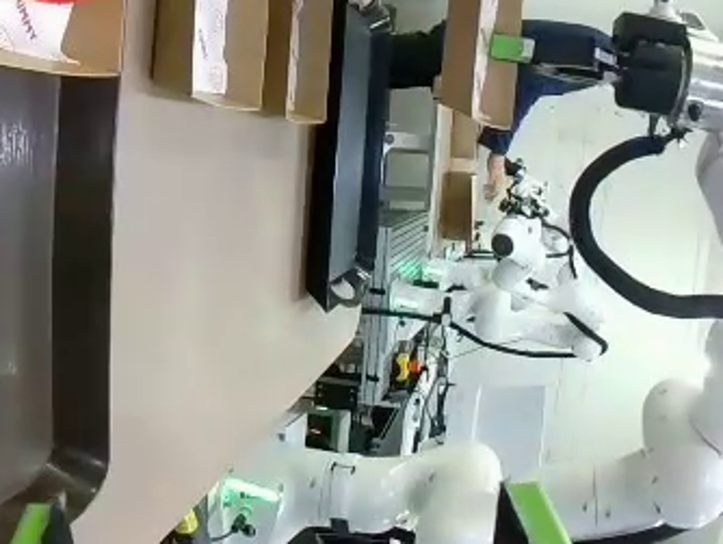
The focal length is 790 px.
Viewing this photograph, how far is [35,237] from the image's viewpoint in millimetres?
366

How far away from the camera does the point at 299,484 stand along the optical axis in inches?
42.22

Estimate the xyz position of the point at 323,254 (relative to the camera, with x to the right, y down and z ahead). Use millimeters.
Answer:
(-42, -19, 865)

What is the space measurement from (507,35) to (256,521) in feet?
2.490

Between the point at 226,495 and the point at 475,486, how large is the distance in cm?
34.5

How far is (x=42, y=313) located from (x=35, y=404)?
48 millimetres

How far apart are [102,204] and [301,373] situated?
539 mm

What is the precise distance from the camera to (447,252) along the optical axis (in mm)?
2995

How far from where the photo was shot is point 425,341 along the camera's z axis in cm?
292.8

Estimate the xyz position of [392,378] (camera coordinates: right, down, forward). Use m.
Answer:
(0.114, 0.379, 2.787)

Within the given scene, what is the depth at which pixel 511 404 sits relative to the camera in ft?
9.134

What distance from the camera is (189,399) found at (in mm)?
591

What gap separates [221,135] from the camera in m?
0.600

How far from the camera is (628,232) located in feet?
15.443

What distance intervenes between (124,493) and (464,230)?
7.430ft

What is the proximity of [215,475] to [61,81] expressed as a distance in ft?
1.302

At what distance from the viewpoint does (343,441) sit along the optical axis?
9.723 feet

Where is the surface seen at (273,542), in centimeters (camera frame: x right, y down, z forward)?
(-12.5, 39.6, 109.5)
